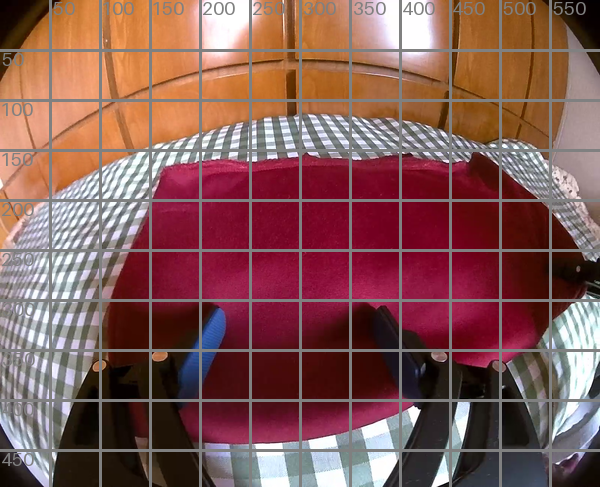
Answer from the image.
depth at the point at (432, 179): 18.2cm
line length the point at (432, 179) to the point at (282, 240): 15.5cm
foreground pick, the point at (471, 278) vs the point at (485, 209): the point at (471, 278)
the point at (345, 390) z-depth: 8.8cm
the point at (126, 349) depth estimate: 9.3cm
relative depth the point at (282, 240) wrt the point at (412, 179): -4.0cm
